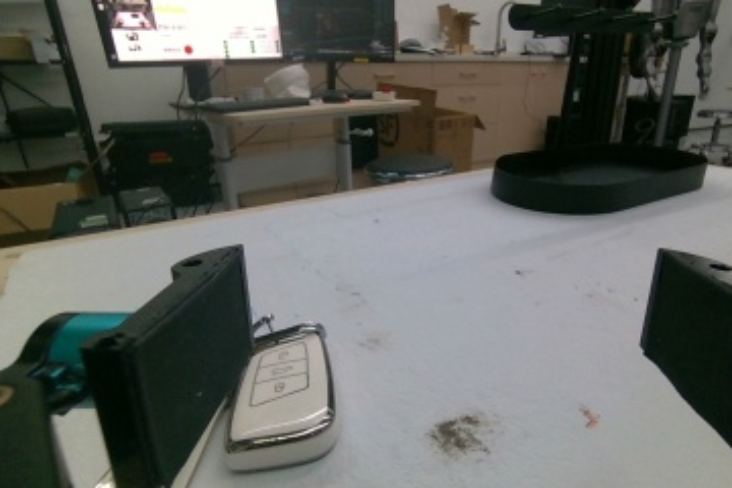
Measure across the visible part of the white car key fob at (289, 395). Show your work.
Real size ~ 3.8 cm
Edges: (235, 403), (331, 390)
Apparent size = sqrt((331 - 235)**2 + (403 - 390)**2) = 97 px
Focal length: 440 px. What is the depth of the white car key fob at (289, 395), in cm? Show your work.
Distance from the camera = focal length * real size / apparent size = 440 * 3.8 / 97 = 17.2 cm
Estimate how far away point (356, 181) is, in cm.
251.7
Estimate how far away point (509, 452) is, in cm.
16.8
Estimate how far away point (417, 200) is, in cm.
48.1
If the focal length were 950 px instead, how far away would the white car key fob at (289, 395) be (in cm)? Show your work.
Distance from the camera = focal length * real size / apparent size = 950 * 3.8 / 97 = 37.2 cm
